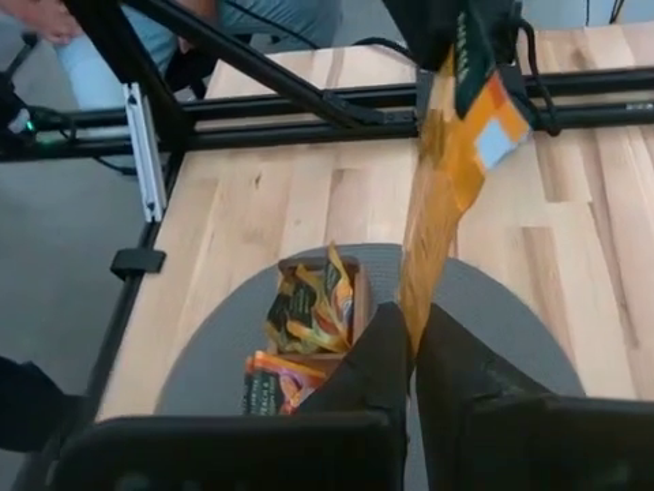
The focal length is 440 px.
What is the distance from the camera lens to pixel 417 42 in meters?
0.097

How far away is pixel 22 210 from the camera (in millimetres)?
1825

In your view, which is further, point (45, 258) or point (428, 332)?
point (45, 258)

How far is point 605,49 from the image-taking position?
1.745ft

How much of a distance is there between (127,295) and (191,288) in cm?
7.1

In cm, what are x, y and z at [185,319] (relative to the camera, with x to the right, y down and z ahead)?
(-14.0, 7.5, 45.3)

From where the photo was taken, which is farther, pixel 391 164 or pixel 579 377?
pixel 391 164

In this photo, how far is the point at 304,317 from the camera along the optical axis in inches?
14.06

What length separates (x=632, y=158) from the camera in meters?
0.444

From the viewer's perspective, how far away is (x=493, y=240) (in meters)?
0.428

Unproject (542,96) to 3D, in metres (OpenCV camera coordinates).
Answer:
(0.252, -0.174, 0.494)

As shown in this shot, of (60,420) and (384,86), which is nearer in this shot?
(60,420)

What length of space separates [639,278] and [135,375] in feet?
1.573

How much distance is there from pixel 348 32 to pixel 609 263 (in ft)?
1.731

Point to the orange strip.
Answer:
(440,205)

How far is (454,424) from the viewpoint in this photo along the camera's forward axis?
6.5 cm

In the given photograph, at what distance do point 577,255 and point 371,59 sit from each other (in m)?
0.381

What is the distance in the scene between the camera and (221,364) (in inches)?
16.48
